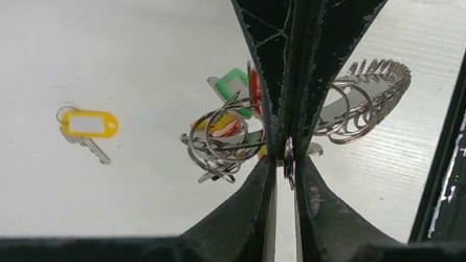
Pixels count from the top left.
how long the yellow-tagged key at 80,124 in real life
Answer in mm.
49 millimetres

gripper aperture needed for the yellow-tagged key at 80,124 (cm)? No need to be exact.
2 centimetres

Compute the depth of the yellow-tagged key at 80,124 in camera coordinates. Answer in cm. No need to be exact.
35 centimetres

